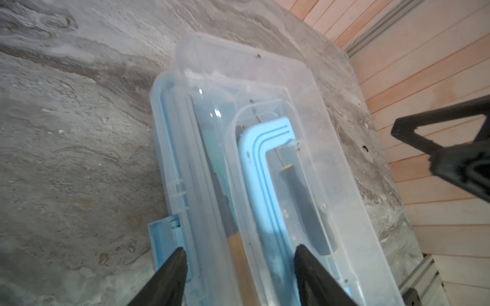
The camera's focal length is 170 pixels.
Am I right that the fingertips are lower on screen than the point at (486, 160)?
yes
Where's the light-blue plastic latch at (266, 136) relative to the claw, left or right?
right
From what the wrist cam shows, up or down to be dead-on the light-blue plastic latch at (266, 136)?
up
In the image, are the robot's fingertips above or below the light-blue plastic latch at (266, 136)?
below
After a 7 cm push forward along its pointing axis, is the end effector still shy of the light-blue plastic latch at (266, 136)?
no
